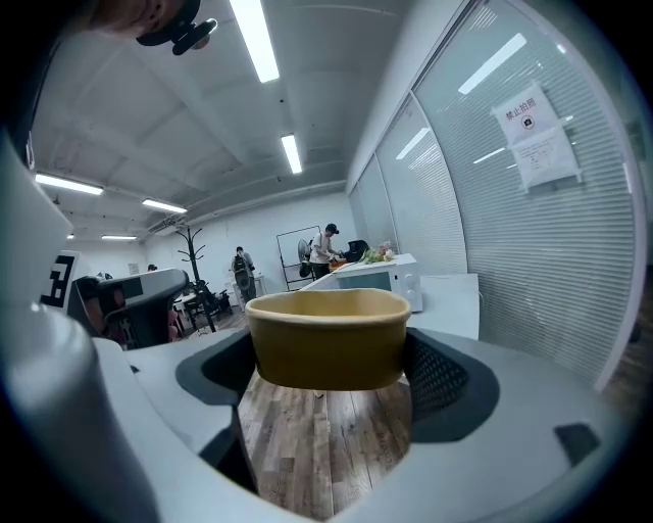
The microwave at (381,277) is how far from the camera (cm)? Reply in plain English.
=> The range from the camera to the microwave at (381,277) is 84.8 cm.
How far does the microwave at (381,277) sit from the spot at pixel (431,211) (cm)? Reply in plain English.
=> The actual distance between the spot at pixel (431,211) and the microwave at (381,277) is close to 112.7 cm.
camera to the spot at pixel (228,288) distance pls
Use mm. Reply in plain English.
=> Looking through the camera, the spot at pixel (228,288) is about 4814 mm away.
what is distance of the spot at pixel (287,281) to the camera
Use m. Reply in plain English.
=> The spot at pixel (287,281) sits 4.949 m from the camera.
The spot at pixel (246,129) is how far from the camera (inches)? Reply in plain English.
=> The z-distance from the camera to the spot at pixel (246,129) is 99.4 in.
